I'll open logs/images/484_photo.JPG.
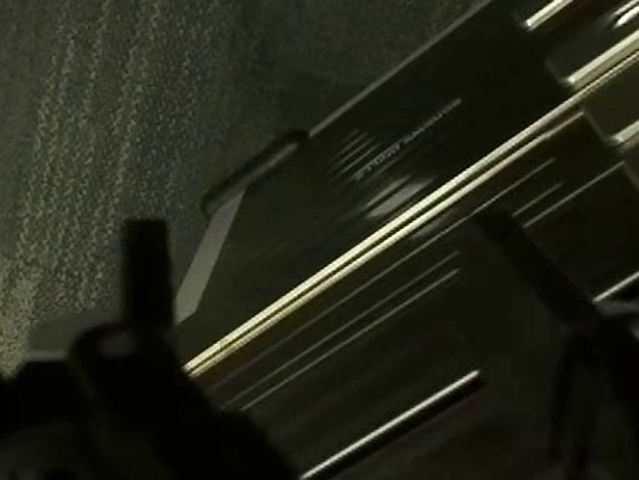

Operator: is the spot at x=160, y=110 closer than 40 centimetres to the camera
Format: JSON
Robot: {"result": false}
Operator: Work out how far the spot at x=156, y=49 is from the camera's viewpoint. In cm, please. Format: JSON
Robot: {"result_cm": 92.5}
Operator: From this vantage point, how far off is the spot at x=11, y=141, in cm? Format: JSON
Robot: {"result_cm": 96.3}
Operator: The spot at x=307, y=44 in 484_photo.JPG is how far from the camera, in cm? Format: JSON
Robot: {"result_cm": 91.5}
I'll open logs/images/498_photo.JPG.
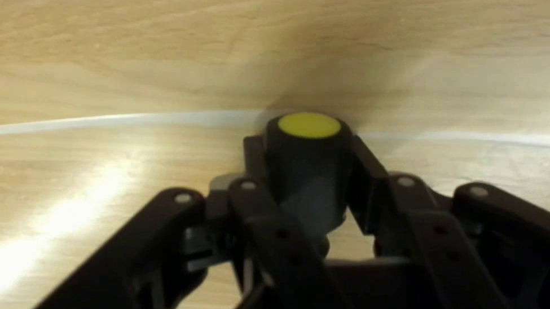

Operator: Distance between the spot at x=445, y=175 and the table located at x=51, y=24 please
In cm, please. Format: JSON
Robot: {"result_cm": 18.7}
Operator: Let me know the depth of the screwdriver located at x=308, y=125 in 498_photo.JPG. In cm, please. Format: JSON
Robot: {"result_cm": 15.9}
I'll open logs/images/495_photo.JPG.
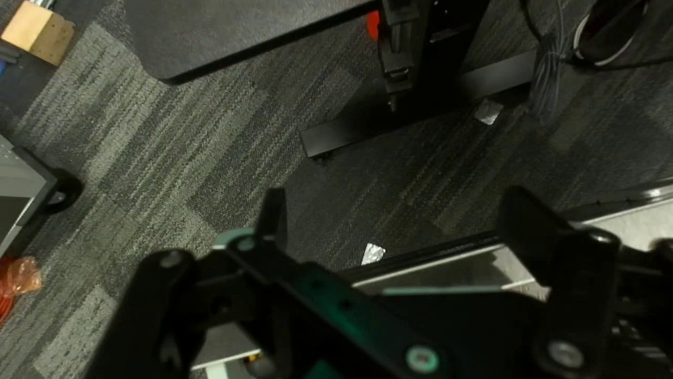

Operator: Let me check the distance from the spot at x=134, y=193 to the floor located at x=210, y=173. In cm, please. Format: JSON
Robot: {"result_cm": 23.3}
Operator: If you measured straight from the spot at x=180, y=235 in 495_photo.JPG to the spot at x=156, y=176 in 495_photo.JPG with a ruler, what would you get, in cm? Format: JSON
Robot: {"result_cm": 18.3}
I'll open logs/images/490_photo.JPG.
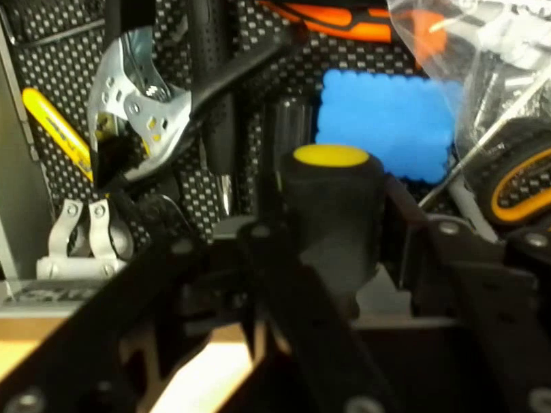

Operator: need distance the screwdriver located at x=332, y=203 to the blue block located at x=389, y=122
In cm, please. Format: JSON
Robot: {"result_cm": 10.9}
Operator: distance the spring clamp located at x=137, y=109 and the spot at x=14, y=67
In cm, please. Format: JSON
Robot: {"result_cm": 9.6}
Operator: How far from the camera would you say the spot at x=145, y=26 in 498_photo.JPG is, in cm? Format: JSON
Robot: {"result_cm": 17.1}
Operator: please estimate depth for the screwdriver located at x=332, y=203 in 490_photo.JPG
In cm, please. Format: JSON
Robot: {"result_cm": 14.4}
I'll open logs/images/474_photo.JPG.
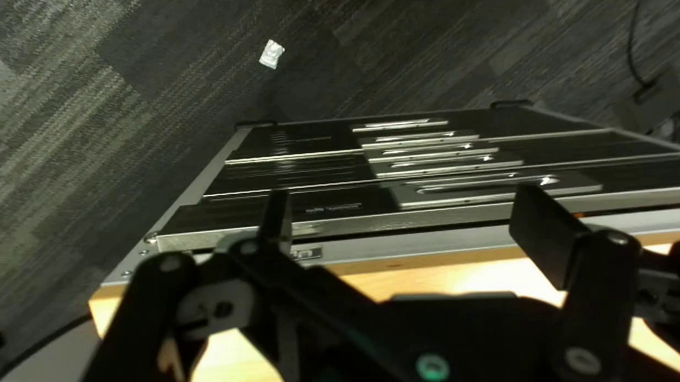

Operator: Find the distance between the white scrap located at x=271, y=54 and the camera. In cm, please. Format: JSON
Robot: {"result_cm": 108.2}
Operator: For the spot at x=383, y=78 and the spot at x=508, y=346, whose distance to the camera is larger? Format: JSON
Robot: {"result": "spot at x=383, y=78"}
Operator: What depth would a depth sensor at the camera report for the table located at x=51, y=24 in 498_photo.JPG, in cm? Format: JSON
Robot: {"result_cm": 16.9}
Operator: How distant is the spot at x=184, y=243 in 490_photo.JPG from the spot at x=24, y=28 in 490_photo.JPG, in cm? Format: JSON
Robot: {"result_cm": 22.6}
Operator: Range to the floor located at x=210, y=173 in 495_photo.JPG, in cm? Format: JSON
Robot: {"result_cm": 105.5}
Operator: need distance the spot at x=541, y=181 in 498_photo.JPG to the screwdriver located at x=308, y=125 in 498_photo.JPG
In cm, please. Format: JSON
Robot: {"result_cm": 11.6}
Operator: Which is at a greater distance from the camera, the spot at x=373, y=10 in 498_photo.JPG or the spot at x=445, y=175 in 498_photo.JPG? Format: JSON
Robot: {"result": "spot at x=445, y=175 in 498_photo.JPG"}
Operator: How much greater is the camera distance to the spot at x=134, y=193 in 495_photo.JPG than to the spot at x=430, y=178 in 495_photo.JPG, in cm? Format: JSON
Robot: {"result_cm": 14.3}
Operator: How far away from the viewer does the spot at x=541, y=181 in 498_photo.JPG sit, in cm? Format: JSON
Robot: {"result_cm": 19.7}
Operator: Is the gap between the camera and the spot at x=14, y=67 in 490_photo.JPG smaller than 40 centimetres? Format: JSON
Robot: {"result": true}
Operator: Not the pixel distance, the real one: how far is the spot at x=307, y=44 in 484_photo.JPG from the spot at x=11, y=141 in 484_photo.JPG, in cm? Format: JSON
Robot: {"result_cm": 29.8}
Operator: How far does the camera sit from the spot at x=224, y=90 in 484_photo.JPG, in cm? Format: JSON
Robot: {"result_cm": 93.2}
